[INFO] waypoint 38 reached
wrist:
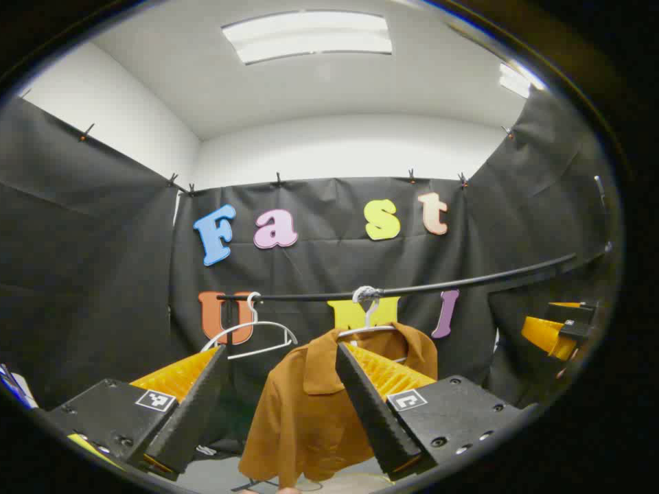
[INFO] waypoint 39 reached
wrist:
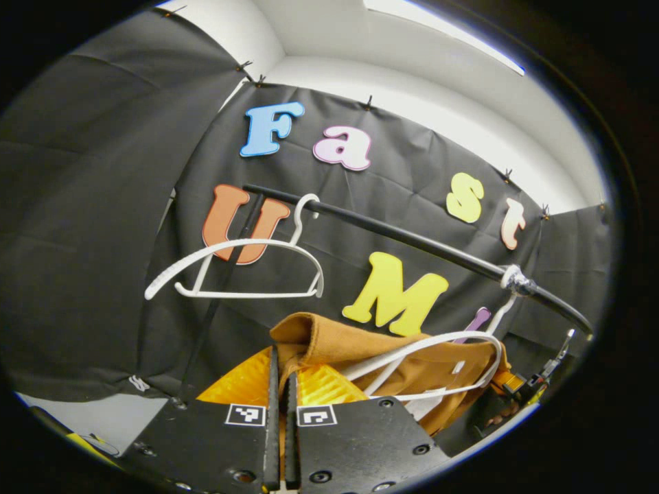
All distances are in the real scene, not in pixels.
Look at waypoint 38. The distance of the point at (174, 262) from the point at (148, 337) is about 0.470 m.
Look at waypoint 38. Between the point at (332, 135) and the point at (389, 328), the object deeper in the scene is the point at (332, 135).
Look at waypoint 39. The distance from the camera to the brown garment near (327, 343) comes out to 0.110 m.
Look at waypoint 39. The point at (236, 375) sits 0.085 m from the camera.
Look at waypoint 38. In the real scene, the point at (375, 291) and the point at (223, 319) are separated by 0.793 m, point to point.
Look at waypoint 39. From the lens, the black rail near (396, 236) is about 0.245 m away.
